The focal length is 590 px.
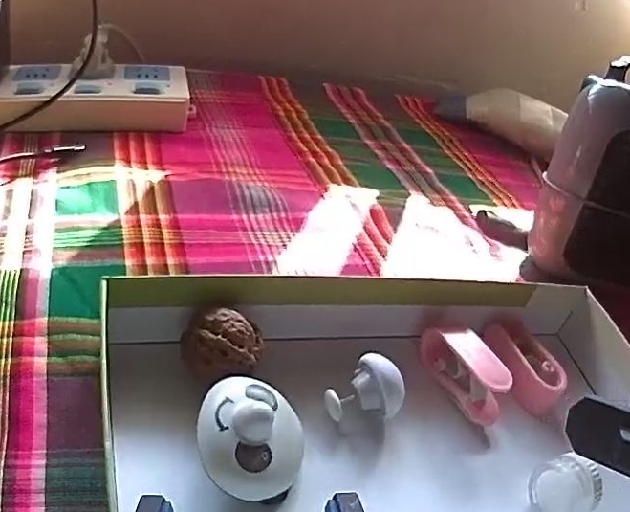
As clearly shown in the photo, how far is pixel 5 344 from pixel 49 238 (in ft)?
0.246

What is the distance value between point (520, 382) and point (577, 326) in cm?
6.4

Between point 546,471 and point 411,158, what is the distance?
0.295 meters

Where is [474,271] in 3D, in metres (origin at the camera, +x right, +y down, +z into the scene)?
(0.095, 0.007, 0.341)

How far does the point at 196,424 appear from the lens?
8.08 inches

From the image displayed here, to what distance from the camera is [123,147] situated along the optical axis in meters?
0.364

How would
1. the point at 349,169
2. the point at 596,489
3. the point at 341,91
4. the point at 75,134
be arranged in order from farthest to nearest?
1. the point at 341,91
2. the point at 349,169
3. the point at 75,134
4. the point at 596,489

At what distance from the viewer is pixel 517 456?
0.231 metres

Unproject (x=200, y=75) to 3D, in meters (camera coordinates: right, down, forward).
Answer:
(-0.097, -0.163, 0.501)

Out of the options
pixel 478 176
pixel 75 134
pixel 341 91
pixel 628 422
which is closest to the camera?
pixel 628 422

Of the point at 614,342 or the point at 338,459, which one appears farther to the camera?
the point at 614,342

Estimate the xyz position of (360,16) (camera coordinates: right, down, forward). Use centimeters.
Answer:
(4.9, -23.8, 55.2)

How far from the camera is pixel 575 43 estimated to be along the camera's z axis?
2.040 ft

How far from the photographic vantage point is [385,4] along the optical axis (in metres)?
0.550

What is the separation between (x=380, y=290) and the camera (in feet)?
0.820

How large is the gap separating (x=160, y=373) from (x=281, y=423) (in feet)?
0.183

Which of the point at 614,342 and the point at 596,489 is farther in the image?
the point at 614,342

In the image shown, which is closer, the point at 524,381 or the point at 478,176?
the point at 524,381

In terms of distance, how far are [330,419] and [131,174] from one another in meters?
0.192

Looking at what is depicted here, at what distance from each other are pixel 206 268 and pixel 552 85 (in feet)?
1.772

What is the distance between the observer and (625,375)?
0.258m

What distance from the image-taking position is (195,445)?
198 millimetres

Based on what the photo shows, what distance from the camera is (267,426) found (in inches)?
7.36
